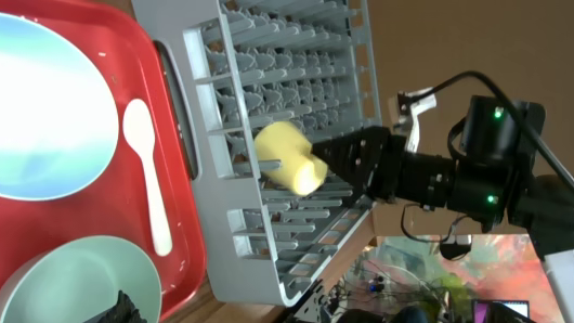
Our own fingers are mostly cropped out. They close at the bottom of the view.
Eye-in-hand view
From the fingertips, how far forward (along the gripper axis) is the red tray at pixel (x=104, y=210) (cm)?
approximately 21 cm
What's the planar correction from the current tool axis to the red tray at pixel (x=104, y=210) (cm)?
left by 19 cm and down by 8 cm
